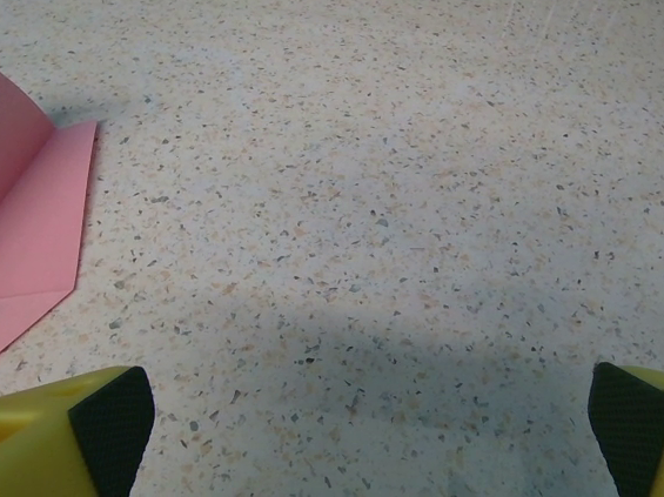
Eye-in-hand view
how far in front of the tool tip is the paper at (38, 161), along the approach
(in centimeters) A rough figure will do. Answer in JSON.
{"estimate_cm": 14}
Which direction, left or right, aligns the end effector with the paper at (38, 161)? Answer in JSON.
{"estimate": "left"}
